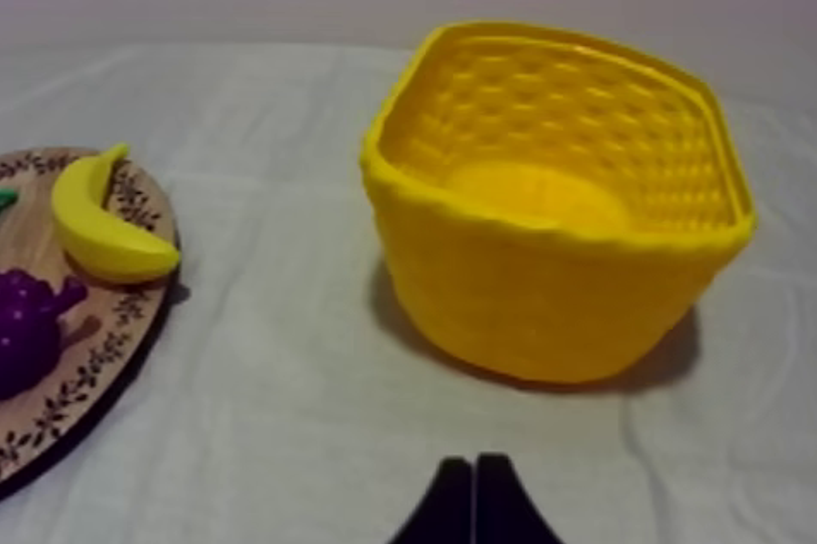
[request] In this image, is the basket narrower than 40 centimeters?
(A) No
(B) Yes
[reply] (B)
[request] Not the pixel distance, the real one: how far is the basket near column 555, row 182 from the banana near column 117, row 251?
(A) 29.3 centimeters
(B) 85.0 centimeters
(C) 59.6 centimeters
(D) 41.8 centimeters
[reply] (A)
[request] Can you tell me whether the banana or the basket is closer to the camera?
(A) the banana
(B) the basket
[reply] (A)
